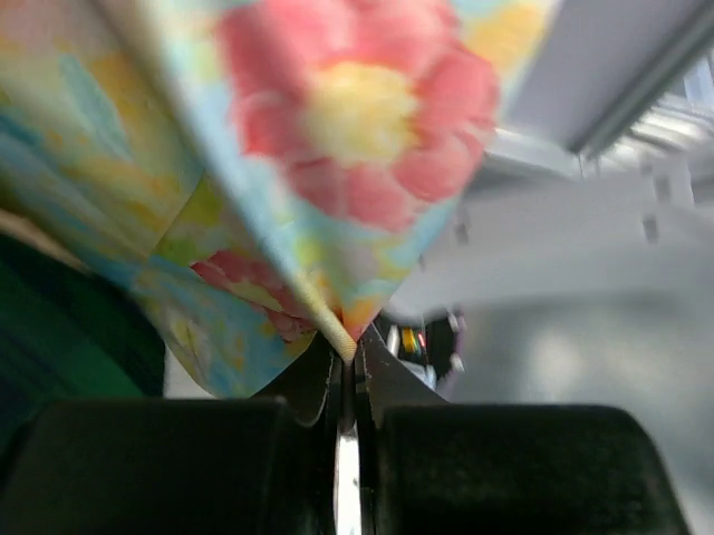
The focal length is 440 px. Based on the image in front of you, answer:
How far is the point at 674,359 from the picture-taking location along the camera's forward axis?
448 mm

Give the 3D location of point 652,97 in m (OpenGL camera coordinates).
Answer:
(0.319, 0.190, -0.468)

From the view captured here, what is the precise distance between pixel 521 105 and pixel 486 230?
401 mm

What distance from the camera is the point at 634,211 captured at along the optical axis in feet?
0.569

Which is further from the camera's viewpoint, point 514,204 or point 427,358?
point 427,358

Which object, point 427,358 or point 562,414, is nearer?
point 562,414

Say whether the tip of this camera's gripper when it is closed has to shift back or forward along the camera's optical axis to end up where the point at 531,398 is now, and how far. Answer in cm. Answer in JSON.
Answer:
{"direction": "forward", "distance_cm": 25.9}

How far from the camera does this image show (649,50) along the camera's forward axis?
44.0 cm

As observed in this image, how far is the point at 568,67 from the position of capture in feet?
1.575

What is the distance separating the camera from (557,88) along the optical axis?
0.506 m

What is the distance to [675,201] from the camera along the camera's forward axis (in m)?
0.165

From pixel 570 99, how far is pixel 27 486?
59.9cm

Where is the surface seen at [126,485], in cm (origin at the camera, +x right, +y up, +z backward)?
(-1.7, -1.5, -3.1)

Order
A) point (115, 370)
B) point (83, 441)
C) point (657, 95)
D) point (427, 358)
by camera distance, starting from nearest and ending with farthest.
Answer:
point (83, 441) < point (115, 370) < point (427, 358) < point (657, 95)

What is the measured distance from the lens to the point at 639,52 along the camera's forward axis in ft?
1.466

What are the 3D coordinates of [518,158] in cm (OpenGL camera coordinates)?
(19.4, 13.7, -52.7)

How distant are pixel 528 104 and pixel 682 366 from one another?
0.341 metres

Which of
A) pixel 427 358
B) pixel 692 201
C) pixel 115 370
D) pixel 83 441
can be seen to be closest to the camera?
pixel 83 441

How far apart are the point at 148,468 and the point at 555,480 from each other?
30mm

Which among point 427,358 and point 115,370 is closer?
point 115,370

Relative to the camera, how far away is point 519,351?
42.6 cm

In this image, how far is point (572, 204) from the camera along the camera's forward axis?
190mm

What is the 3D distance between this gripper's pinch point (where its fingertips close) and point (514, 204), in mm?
108

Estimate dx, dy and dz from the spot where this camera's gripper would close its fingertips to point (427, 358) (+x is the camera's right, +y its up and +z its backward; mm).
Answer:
(66, -61, -251)

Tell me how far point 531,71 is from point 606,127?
0.113 metres

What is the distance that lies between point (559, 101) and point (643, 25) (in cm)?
11.0

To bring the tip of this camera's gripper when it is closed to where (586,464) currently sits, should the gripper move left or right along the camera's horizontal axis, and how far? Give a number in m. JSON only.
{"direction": "right", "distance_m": 0.019}
